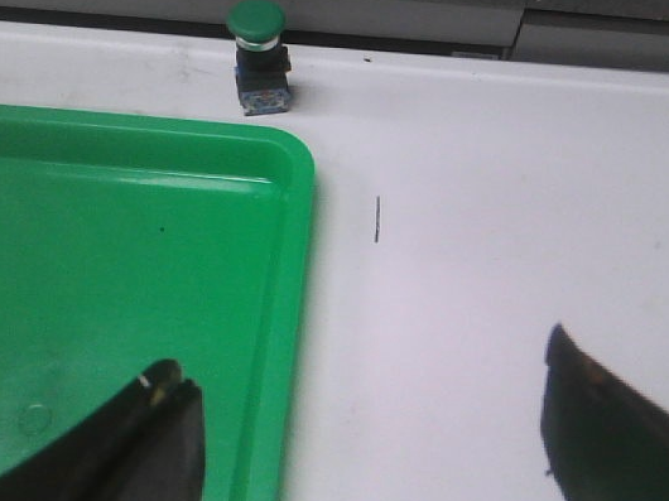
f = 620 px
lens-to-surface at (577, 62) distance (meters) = 0.513
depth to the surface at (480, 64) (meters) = 0.503
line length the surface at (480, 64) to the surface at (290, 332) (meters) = 0.293
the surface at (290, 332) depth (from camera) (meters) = 0.340
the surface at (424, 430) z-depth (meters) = 0.340
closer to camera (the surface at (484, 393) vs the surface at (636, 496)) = surface at (636, 496)
